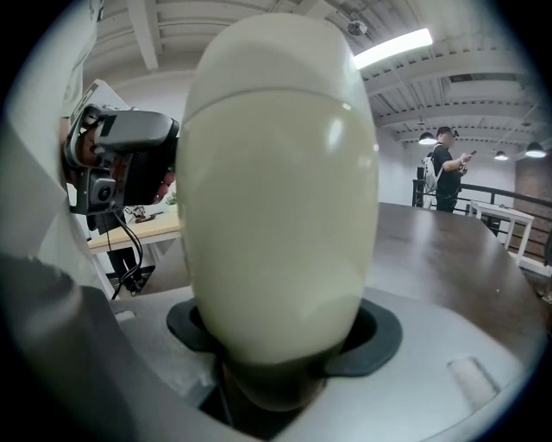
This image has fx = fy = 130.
Check: the point at column 172, row 234 nearer than 1000 mm to camera? True or false?

true

